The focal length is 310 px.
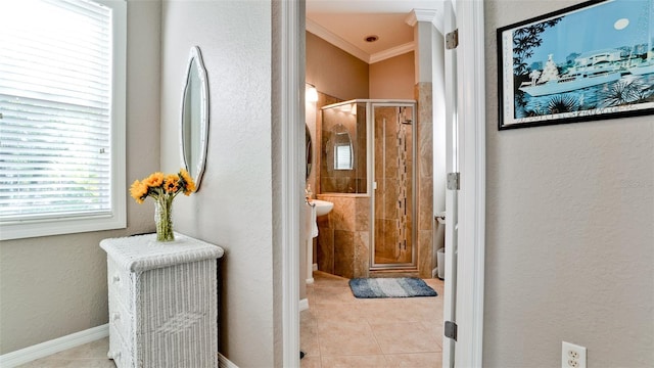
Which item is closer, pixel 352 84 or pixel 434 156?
pixel 434 156

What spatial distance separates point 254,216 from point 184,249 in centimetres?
45

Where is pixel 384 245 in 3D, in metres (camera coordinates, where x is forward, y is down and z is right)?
(3.70, 0.73, 0.68)

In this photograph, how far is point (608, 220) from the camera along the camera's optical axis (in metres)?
1.02

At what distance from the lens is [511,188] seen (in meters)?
1.22

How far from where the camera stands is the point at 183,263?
165cm

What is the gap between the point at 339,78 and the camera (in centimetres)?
418

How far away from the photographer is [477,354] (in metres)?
1.28

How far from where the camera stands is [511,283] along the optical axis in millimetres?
1219

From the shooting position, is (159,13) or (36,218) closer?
(36,218)

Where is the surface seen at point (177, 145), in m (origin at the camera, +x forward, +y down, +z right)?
(2.40, -0.29, -1.15)

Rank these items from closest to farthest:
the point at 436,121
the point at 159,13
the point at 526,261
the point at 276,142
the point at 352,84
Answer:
the point at 526,261
the point at 276,142
the point at 159,13
the point at 436,121
the point at 352,84

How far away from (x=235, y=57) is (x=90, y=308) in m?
2.08

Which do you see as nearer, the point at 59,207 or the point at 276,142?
the point at 276,142

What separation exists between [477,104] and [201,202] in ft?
5.62

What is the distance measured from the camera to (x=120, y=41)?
2.37m

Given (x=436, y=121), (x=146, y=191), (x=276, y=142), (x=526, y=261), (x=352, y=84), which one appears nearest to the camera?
(x=526, y=261)

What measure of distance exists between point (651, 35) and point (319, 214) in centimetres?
276

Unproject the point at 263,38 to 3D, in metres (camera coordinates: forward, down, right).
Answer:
(1.58, -0.74, -0.32)

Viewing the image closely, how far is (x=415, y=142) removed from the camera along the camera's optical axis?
363cm

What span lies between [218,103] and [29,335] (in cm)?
195

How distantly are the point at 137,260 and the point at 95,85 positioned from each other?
5.08ft

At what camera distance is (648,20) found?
3.09 ft
